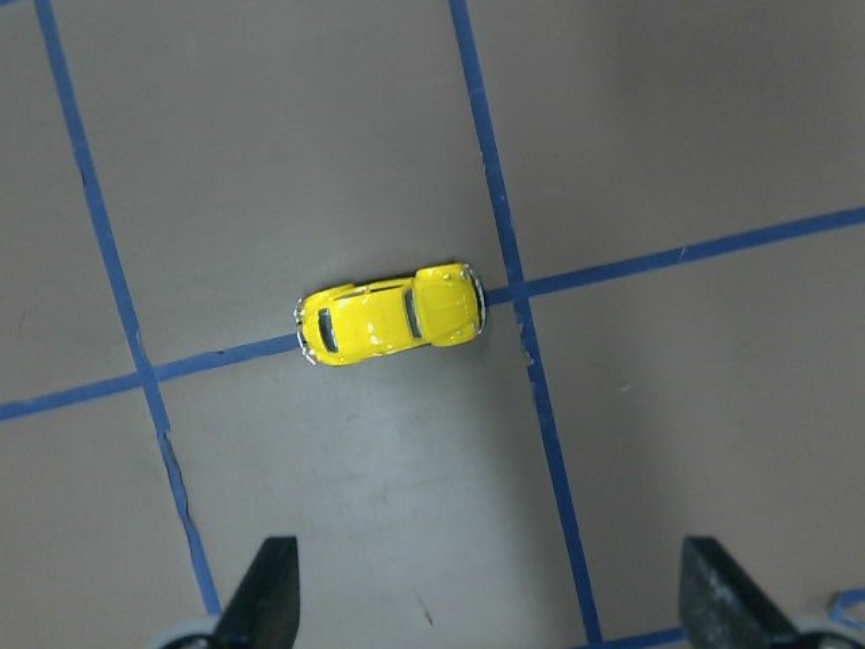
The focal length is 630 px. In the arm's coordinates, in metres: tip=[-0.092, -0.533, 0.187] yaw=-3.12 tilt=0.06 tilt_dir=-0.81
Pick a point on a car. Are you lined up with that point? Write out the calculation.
Car: at (349, 323)
Spot straight below the gripper: (475, 406)
Gap right in the picture: about -0.068 m
Gap up in the picture: about 0.048 m
Picture right, in the arm's axes = (cos(yaw), sin(yaw)) = (cos(-3.12), sin(-3.12)) = (-1.000, -0.022)
Picture up, in the arm's axes = (-sin(yaw), cos(yaw)) = (0.022, -1.000)
Move = gap right * picture right + gap up * picture up = -0.068 * (-1.000, -0.022) + 0.048 * (0.022, -1.000) = (0.069, -0.047) m
Goal = tip + move = (-0.092, -0.533) + (0.069, -0.047) = (-0.023, -0.580) m
Length of the move = sqrt(0.069^2 + (-0.047)^2) = 0.083 m
Lined up (within 0.02 m)? 0.083 >= 0.02, so no
